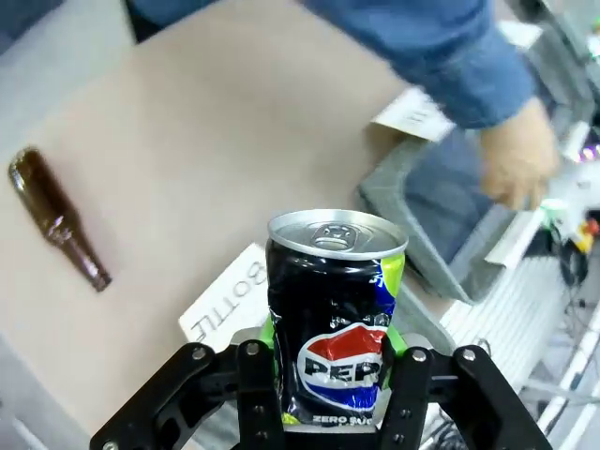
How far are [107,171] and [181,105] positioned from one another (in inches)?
4.99

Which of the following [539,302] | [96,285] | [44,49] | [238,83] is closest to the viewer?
[96,285]

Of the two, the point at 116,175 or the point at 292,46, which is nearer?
the point at 116,175

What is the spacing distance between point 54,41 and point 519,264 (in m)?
1.929

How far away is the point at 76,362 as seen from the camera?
0.343m

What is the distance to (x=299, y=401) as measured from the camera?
0.120m

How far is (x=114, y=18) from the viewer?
114.4 cm

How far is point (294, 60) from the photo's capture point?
448 mm

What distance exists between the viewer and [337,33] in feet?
1.542

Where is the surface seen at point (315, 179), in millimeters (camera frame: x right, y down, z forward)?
(19, -66, 445)

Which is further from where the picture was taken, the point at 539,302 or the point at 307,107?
the point at 539,302

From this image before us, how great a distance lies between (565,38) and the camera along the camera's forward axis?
106.6 centimetres

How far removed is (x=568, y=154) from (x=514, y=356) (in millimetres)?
523

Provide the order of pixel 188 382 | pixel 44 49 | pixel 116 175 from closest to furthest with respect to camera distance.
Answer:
pixel 188 382 < pixel 116 175 < pixel 44 49

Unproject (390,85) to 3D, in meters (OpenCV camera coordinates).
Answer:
(0.140, -0.226, 0.488)

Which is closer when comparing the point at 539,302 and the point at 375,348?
the point at 375,348

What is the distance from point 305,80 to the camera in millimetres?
450

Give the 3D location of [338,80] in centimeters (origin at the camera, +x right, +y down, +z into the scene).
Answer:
(5.6, -22.0, 46.4)

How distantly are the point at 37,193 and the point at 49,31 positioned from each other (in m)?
1.433

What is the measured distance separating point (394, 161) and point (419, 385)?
35.6 cm

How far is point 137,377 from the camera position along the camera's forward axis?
0.365 m

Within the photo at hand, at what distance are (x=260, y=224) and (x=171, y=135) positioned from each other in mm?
161

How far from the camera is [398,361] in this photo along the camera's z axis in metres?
0.105
